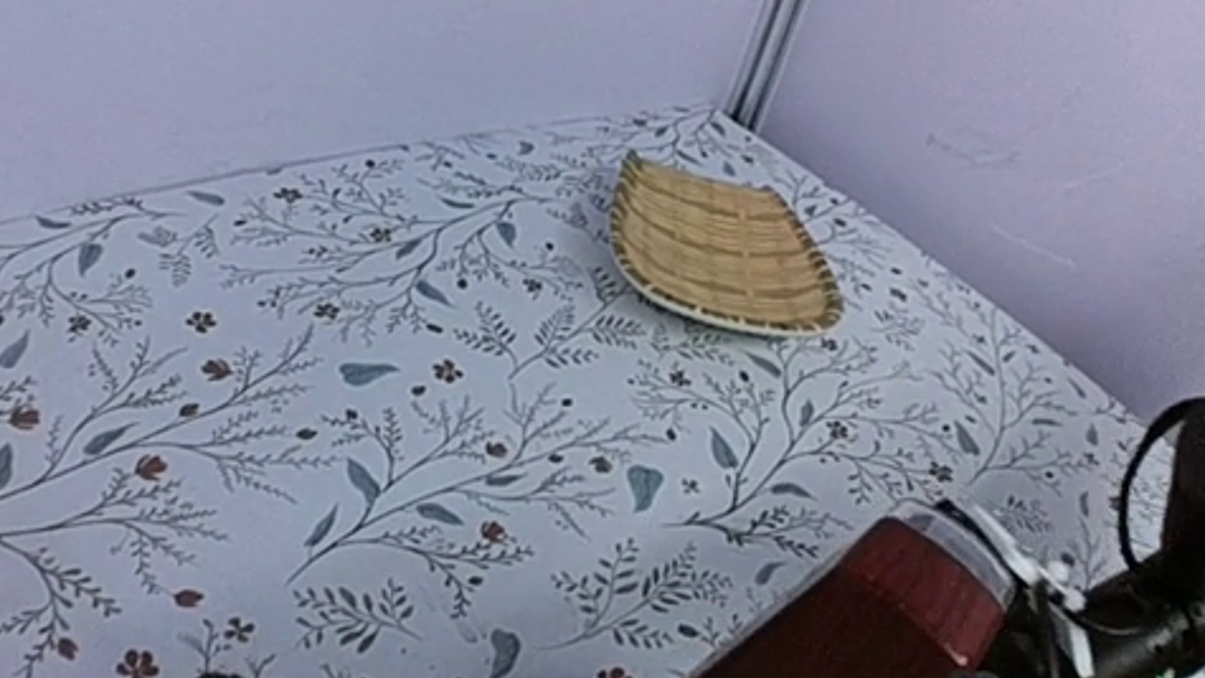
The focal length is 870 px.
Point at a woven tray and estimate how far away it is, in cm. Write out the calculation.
Location: (716, 252)
Endpoints: (613, 223), (836, 282)
Size in the image = sqrt((836 - 613)**2 + (282 - 223)**2) = 231 px
Real size ~ 16.6 cm
Depth = focal length * real size / size in the image = 870 * 16.6 / 231 = 62.5 cm
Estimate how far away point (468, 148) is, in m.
0.685
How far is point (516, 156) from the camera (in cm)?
69.6
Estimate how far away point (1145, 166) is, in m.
0.651
